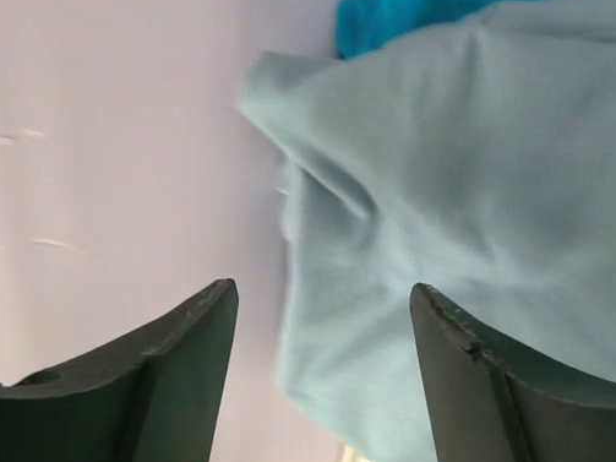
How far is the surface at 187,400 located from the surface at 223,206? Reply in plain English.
Around 120 mm, point to point.
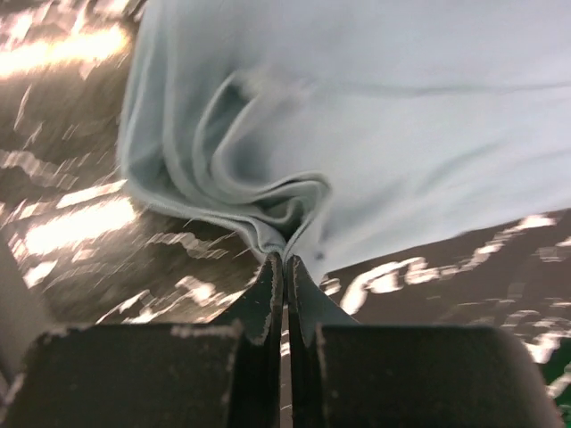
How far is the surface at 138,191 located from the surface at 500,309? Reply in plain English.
Around 301 mm, point to point.
